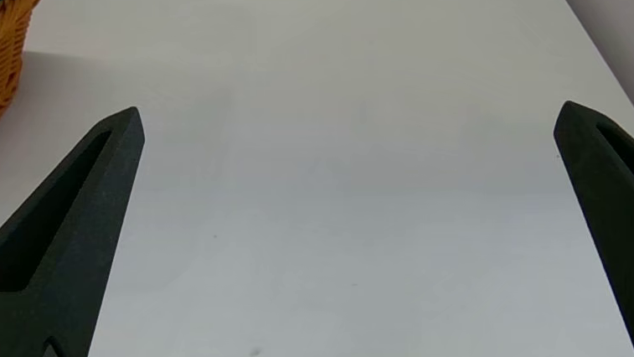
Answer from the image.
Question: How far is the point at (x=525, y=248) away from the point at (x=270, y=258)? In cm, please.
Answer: 15 centimeters.

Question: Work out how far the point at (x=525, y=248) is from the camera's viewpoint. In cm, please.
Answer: 32 centimeters.

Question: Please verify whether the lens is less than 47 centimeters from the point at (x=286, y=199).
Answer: Yes.

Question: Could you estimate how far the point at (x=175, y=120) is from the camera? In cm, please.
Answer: 37 centimeters.

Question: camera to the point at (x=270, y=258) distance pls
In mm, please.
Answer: 296 millimeters.

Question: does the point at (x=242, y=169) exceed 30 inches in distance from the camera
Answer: No.

